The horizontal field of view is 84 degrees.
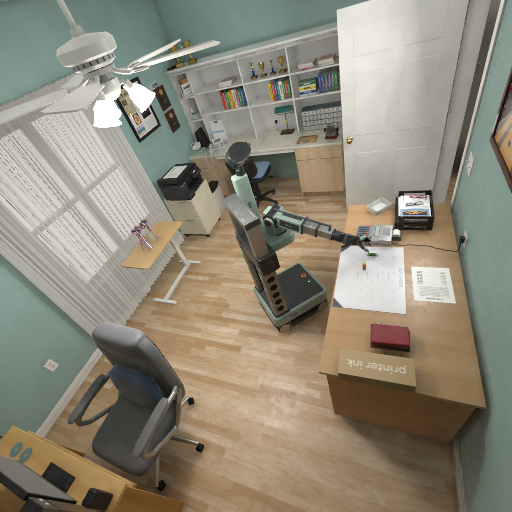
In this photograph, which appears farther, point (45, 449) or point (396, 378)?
point (45, 449)

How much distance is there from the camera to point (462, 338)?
1.523m

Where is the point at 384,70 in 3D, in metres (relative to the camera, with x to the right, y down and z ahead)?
(1.119, -1.616, 2.482)

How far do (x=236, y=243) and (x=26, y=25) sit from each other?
2753 millimetres

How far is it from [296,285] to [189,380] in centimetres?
130.4

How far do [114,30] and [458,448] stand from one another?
182.18 inches

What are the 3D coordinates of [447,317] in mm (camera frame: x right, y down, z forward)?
(1090, 350, 1622)

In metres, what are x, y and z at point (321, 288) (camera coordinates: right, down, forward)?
(0.597, 0.296, 2.596)

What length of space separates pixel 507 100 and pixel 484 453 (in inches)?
64.12

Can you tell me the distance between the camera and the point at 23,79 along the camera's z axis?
2.277 m

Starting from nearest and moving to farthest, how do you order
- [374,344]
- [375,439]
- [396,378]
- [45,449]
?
[396,378], [374,344], [45,449], [375,439]

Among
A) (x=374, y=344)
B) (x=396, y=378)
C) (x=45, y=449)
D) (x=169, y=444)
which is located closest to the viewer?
(x=396, y=378)

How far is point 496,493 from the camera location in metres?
1.189

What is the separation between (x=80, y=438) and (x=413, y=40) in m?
4.320

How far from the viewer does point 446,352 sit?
1.495 meters

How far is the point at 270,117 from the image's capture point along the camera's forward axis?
4008mm

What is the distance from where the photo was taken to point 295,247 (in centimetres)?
344.5

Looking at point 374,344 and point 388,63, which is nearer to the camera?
point 374,344

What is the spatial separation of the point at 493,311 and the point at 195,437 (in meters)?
2.155

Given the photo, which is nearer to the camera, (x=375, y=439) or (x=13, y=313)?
(x=375, y=439)

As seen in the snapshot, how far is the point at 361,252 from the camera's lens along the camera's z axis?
2122 mm

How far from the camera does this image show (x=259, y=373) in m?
2.455

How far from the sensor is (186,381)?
2577 mm
